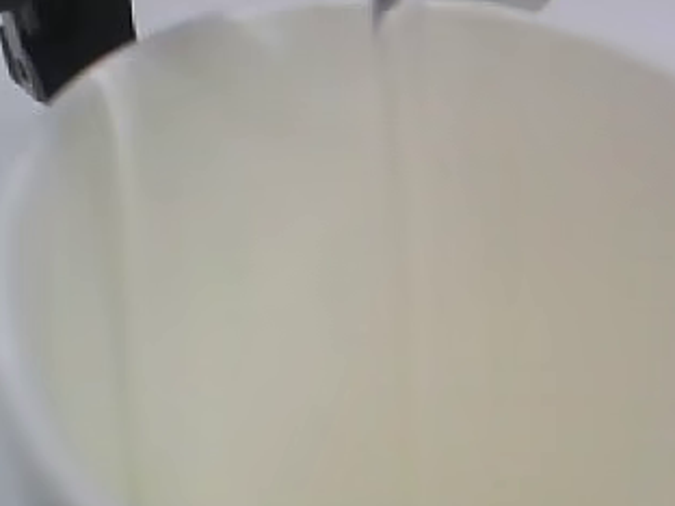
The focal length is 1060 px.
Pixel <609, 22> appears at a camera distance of 19 in.
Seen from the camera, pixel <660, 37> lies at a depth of 18 in.
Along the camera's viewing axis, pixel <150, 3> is 20 in out.
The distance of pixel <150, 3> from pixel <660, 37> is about 9 in.
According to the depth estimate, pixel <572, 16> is 19 in from the camera.
